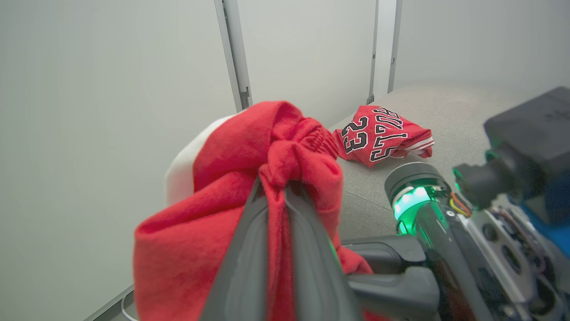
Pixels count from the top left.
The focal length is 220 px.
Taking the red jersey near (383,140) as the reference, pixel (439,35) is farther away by 624 mm.
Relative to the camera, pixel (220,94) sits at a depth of 682 mm.
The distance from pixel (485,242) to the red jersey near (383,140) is 375 mm.
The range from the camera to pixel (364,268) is 105 mm.
